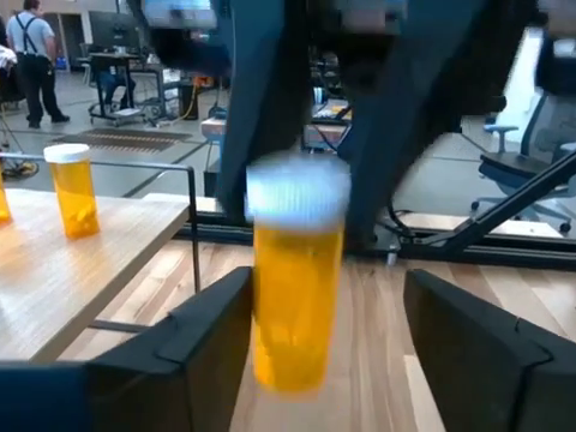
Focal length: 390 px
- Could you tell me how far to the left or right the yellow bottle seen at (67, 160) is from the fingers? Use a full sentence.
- Compared with the fingertips, the yellow bottle seen at (67, 160) sits off to the side by 16.6 centimetres to the left.
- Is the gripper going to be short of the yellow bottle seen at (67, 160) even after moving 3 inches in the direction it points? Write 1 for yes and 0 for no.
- 1
